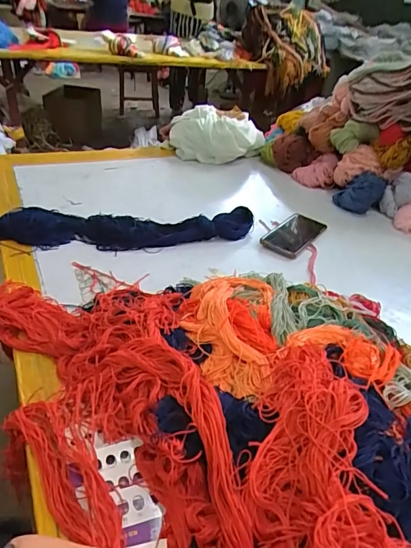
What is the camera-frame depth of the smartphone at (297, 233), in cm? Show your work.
Edge pixels: (259, 241), (327, 225)
Actual size across the line of sight ≈ 13.3 cm
Size in the image = sqrt((327 - 259)^2 + (241 - 225)^2) = 70 px
Focal length ≈ 420 px
Distance = focal length * actual size / size in the image = 420 * 13.3 / 70 = 79.8 cm
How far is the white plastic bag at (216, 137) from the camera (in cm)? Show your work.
Edge pixels: (170, 128), (264, 144)
Actual size across the line of sight ≈ 25.1 cm
Size in the image = sqrt((264 - 170)^2 + (144 - 128)^2) = 95 px
Distance = focal length * actual size / size in the image = 420 * 25.1 / 95 = 111.0 cm
